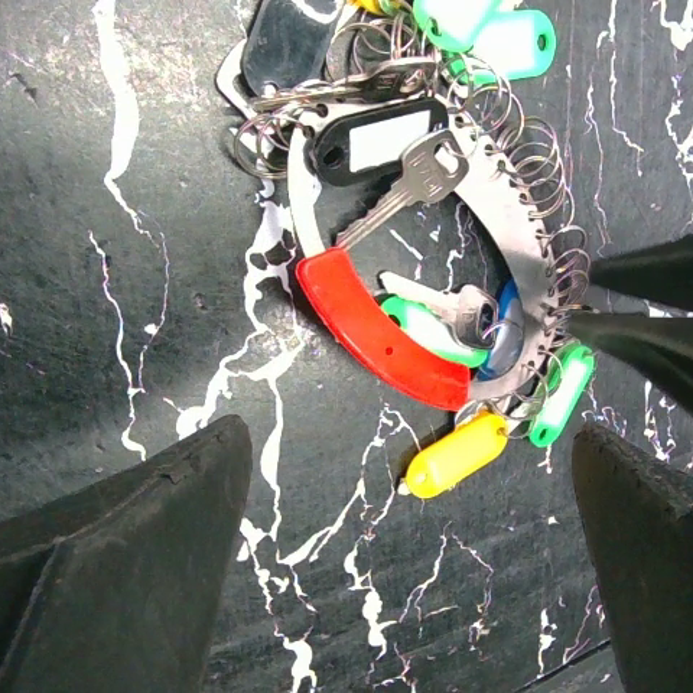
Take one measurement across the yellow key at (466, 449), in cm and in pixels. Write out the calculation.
Real size ≈ 4.8 cm
Edge pixels: (407, 487), (506, 424)
Apparent size = sqrt((506 - 407)^2 + (487 - 424)^2) = 117 px
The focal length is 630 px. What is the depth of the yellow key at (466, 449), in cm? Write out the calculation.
Distance = focal length * real size / apparent size = 630 * 4.8 / 117 = 25.8 cm
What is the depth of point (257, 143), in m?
0.187
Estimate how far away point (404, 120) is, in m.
0.191
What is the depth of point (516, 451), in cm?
27.7
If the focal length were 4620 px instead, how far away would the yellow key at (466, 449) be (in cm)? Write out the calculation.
Distance = focal length * real size / apparent size = 4620 * 4.8 / 117 = 189.5 cm
